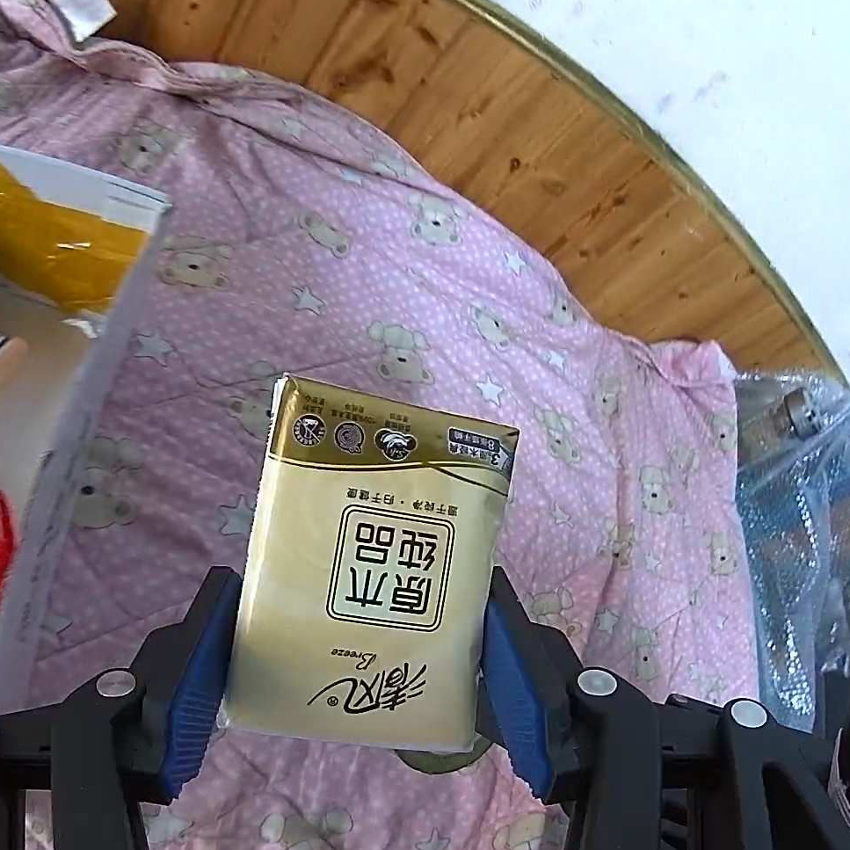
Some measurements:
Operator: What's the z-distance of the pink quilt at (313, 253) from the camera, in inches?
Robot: 16.7 inches.
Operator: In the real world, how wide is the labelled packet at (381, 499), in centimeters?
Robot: 4.8 centimeters.
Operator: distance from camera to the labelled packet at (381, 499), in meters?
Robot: 0.104 meters.
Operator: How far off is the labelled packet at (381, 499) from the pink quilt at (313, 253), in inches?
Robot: 14.2 inches.
